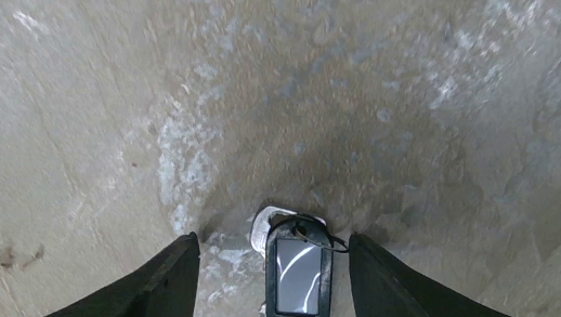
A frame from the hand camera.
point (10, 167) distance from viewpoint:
0.152 meters.
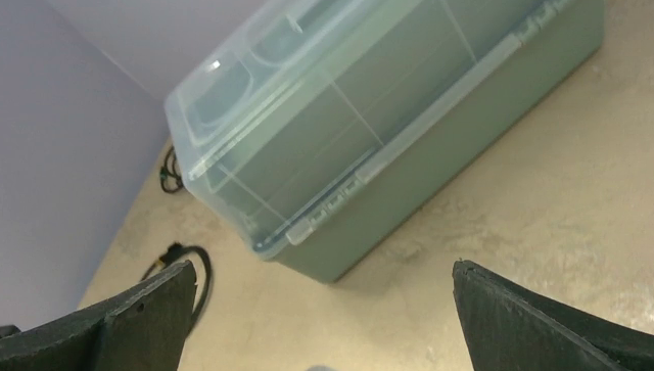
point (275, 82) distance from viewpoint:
0.363 meters.
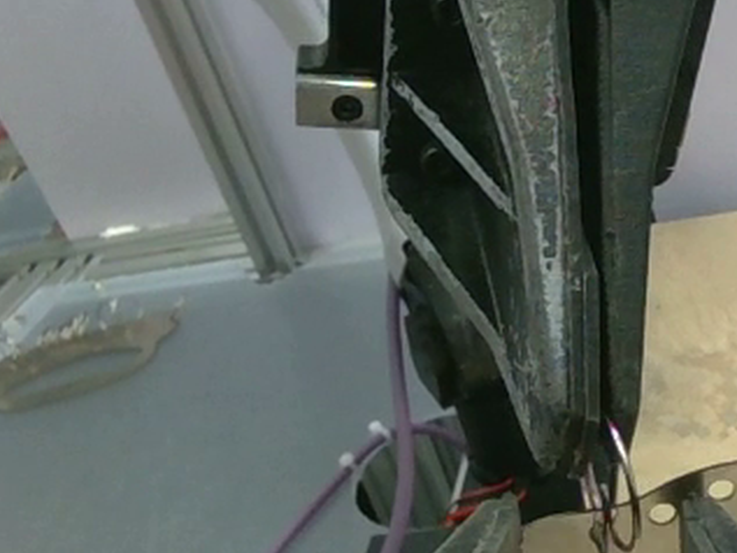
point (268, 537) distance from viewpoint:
0.581 meters.
